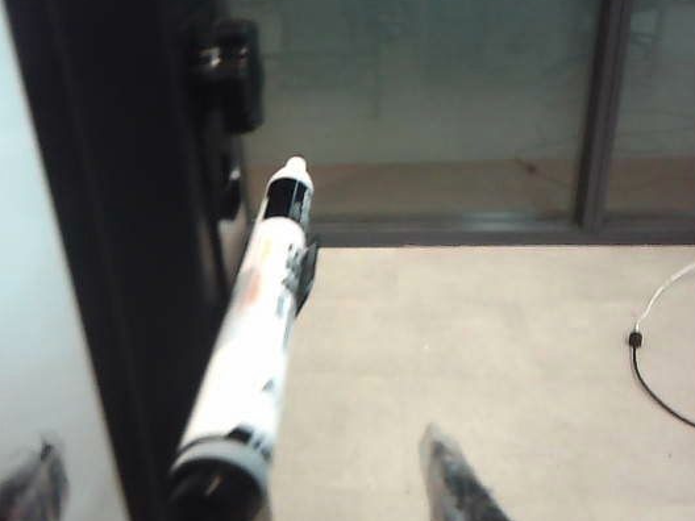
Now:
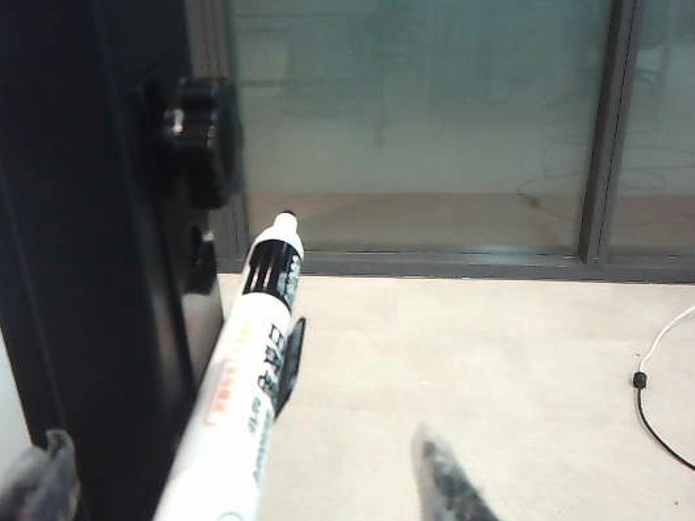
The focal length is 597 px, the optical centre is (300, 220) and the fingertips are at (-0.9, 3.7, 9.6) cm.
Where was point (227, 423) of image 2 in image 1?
[258, 311]
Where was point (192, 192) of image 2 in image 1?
[226, 119]
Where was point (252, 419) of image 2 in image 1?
[278, 310]
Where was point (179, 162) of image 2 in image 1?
[215, 91]
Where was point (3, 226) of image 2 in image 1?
[72, 150]
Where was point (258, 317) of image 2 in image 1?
[278, 236]
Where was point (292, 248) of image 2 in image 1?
[303, 184]
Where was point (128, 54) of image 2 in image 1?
[175, 0]
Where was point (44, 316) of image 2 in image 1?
[106, 222]
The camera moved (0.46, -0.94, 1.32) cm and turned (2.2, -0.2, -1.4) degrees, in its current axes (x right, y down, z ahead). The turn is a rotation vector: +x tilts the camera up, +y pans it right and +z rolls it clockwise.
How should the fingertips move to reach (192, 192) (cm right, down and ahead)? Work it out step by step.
Same point in image 1: (226, 119)
Lens distortion: small
Without the rotation = (226, 119) rotated by (-2.2, 0.2, 1.4) degrees = (231, 141)
Parallax in y = 141 - 192 = -51 px
Pixels from centre = 141 - 220 = -79 px
Depth = (focal length · move down - pixels from centre · move ahead) / parallax = (597 · (-0.94) - (-79) · 1.32) / (-51) = (-561.18 - (-104.28)) / (-51) = -456.9 / (-51) = 9.0 cm
Right of the camera = (x - centre x) · depth / focal length = (192 - 300) · 9.0 / 597 = -1.6 cm
Down from the camera = (y - centre y) · depth / focal length = (192 - 220) · 9.0 / 597 = -0.4 cm
From the fingertips = (right, down, depth) - fingertips = (-1.6, -0.4, 9.0) - (-0.9, 3.7, 9.6) = (-0.7, -4.1, -0.6) cm
Would the fingertips close on that exact spot? no
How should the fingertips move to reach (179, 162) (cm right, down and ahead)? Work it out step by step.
Same point in image 1: (215, 91)
Lens distortion: small
Without the rotation = (215, 91) rotated by (-2.2, 0.2, 1.4) degrees = (221, 113)
Parallax in y = 113 - 162 = -49 px
Pixels from centre = 113 - 220 = -107 px
Depth = (focal length · move down - pixels from centre · move ahead) / parallax = (597 · (-0.94) - (-107) · 1.32) / (-49) = (-561.18 - (-141.24)) / (-49) = -419.94 / (-49) = 8.6 cm
Right of the camera = (x - centre x) · depth / focal length = (179 - 300) · 8.6 / 597 = -1.7 cm
Down from the camera = (y - centre y) · depth / focal length = (162 - 220) · 8.6 / 597 = -0.8 cm
From the fingertips = (right, down, depth) - fingertips = (-1.7, -0.8, 8.6) - (-0.9, 3.7, 9.6) = (-0.8, -4.5, -1.0) cm
Would the fingertips close on that exact spot? no
